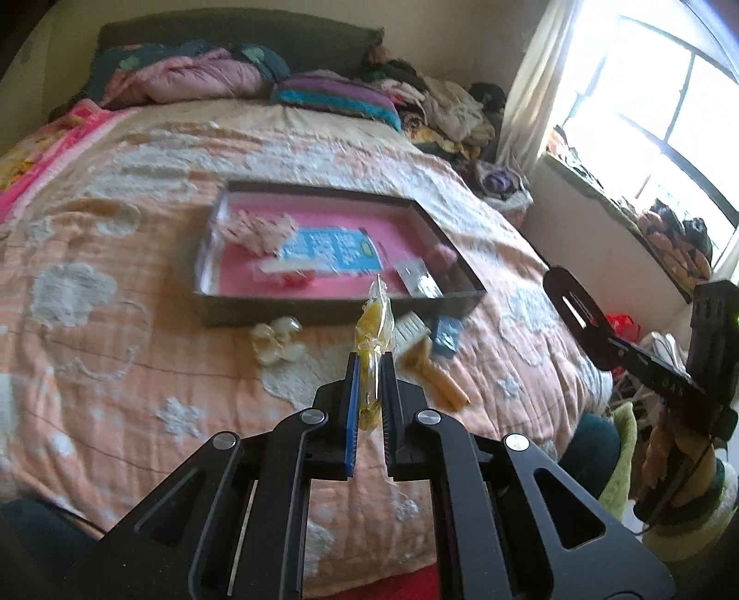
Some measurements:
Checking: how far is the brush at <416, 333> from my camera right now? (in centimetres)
25.2cm
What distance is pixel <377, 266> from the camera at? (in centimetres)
34.6cm
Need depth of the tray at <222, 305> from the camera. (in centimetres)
20.6cm
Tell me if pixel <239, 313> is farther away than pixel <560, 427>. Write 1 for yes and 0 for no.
0
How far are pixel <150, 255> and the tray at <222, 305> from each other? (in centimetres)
14.2cm
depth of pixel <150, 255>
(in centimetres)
24.6cm
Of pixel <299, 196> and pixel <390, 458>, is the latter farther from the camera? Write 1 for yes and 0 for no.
0
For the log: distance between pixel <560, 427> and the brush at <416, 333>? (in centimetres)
24.0cm
